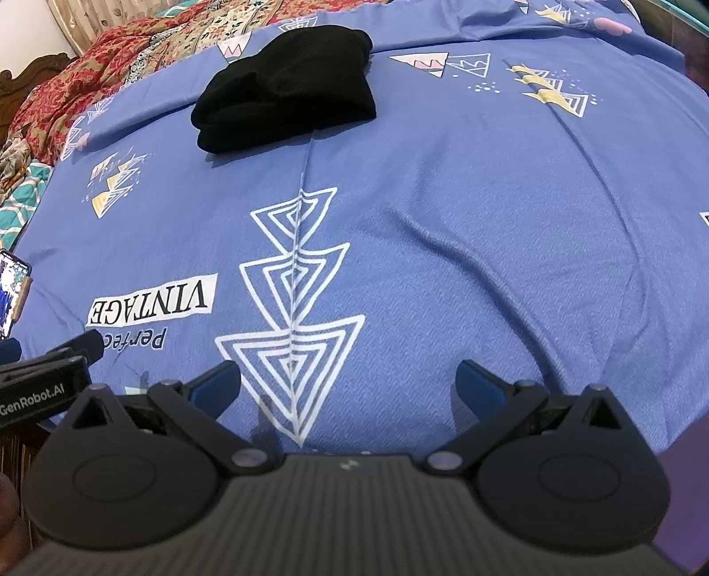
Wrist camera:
[INFO] closest to lens, the spot at pixel (134,98) or the blue sheet at (465,212): The blue sheet at (465,212).
[INFO] point-to-point distance the spot at pixel (548,371)–the blue sheet at (465,212): 4.8 in.
[INFO] Euclidean the spot at pixel (134,98)–the spot at pixel (590,360): 35.6 in.
[INFO] the spot at pixel (614,216) or the spot at pixel (590,360) farther away: The spot at pixel (614,216).
[INFO] less depth (the spot at pixel (601,142) vs the spot at pixel (452,400)): The spot at pixel (452,400).
[INFO] the spot at pixel (548,371) distance from viewpoint: 6.1 in.
[INFO] the spot at pixel (224,223) depth value: 11.5 in.
[INFO] the spot at pixel (614,216) to the spot at pixel (601,142) dist: 4.0 in.
